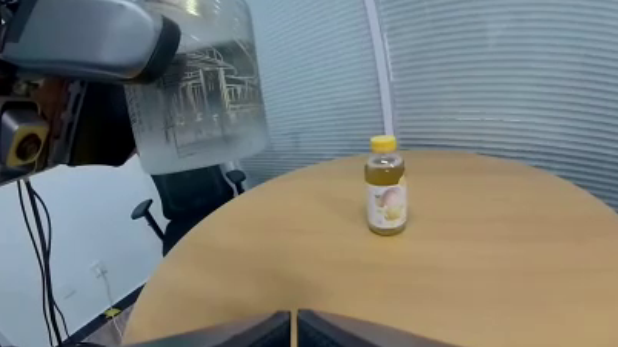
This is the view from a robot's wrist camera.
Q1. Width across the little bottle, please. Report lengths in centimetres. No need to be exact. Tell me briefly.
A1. 6 centimetres wide.

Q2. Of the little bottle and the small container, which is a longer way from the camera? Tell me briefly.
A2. The little bottle, by depth.

